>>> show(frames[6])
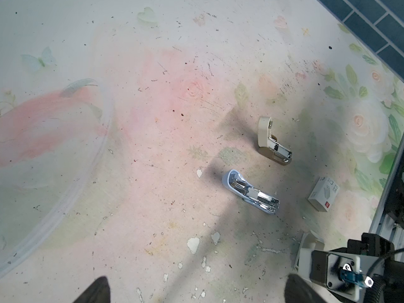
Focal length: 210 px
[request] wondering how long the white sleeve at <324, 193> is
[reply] 0.058 meters
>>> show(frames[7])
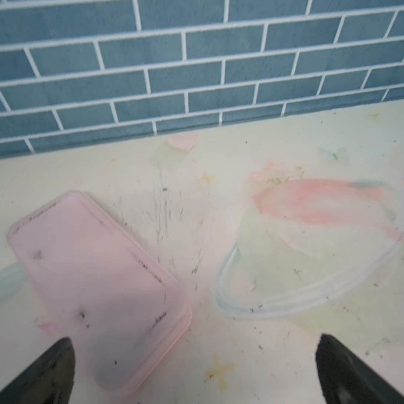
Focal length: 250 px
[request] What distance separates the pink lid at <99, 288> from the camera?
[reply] 0.220 meters
